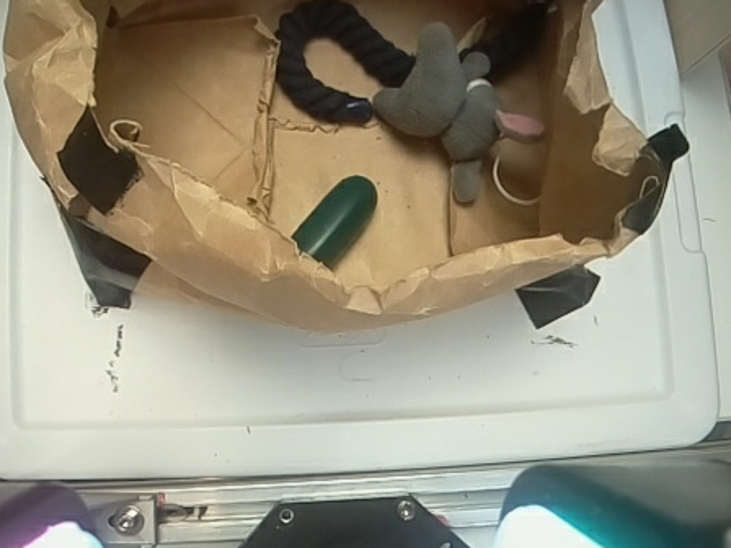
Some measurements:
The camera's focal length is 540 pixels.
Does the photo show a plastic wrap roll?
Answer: No.
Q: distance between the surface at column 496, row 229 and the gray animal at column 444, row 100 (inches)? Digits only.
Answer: 2.8
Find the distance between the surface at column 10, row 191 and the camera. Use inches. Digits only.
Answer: 11.1
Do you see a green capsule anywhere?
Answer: Yes.
